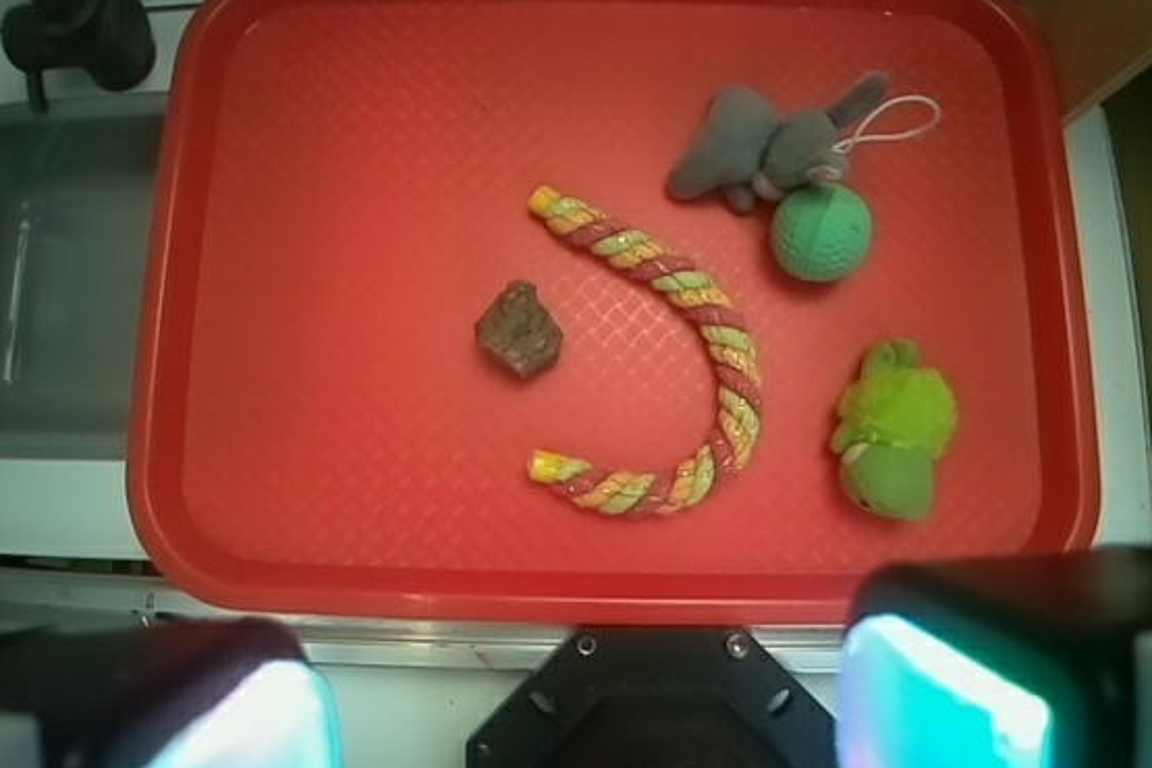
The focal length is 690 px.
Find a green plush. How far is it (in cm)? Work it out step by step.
Pixel: (895, 426)
Edge pixels: (869, 509), (916, 350)
Apparent span = √((916 - 869)² + (509 - 350)²) = 166 px
Actual span ≈ 7.0 cm
Depth = focal length × actual span / apparent span = 690 × 7.0 / 166 = 29.1 cm
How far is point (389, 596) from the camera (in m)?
0.271
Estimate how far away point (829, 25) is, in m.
0.320
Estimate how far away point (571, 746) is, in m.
0.246
